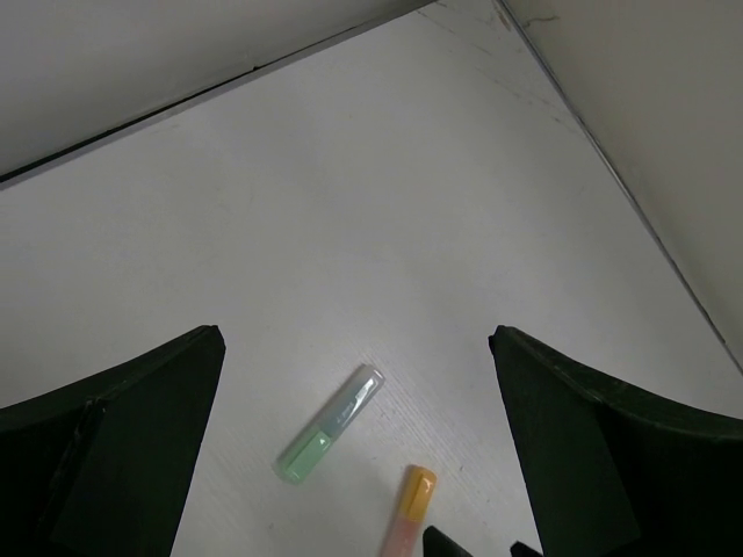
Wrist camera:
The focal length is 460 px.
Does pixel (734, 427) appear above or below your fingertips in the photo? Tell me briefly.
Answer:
In the photo, pixel (734, 427) is below the fingertips.
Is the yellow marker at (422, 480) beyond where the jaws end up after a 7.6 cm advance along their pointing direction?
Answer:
No
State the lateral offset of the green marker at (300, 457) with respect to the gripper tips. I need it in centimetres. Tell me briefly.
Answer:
Maybe 5.5 cm to the left.
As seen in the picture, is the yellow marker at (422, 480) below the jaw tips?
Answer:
Yes.
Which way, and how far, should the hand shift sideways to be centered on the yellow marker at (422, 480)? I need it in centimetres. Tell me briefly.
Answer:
Looks like 4.8 cm to the right.
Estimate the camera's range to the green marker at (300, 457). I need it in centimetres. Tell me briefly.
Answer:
About 37.1 cm from the camera.
